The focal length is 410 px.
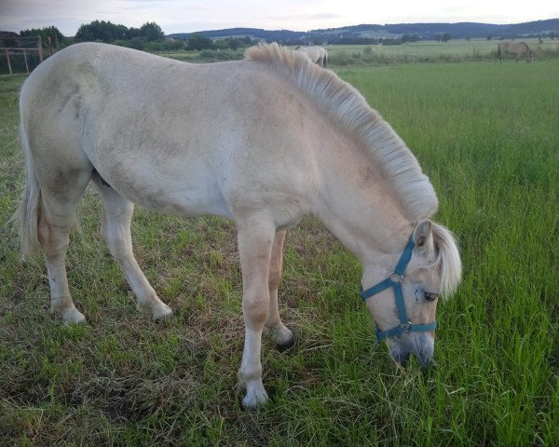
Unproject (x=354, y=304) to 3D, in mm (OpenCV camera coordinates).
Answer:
(577, 620, 3160)

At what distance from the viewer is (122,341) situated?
9.79ft

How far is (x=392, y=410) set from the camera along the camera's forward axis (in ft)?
6.92

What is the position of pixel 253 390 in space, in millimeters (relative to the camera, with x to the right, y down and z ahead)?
(-155, 1009, 2480)

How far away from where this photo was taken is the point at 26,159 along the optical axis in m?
3.31

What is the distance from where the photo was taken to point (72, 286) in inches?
147

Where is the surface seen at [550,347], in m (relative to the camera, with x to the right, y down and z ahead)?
(1.55, 0.71, 2.35)

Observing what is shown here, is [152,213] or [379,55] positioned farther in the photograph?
[379,55]

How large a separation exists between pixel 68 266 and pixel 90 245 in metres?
0.36

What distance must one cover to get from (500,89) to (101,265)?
12823mm

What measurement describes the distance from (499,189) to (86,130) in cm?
423

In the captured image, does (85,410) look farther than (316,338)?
No

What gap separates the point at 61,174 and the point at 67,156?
16 cm

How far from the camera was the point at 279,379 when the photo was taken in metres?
2.53

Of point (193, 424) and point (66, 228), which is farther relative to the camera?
point (66, 228)

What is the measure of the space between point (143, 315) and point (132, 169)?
124 cm

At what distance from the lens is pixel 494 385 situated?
7.10 feet

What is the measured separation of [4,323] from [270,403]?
7.26ft

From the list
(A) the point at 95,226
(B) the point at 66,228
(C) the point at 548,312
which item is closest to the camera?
(C) the point at 548,312

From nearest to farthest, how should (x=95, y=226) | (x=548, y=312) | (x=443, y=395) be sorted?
(x=443, y=395) → (x=548, y=312) → (x=95, y=226)

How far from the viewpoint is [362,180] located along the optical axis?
2.30 metres

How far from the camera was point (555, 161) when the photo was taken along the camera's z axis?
16.7ft

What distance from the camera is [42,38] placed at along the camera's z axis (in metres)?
18.3
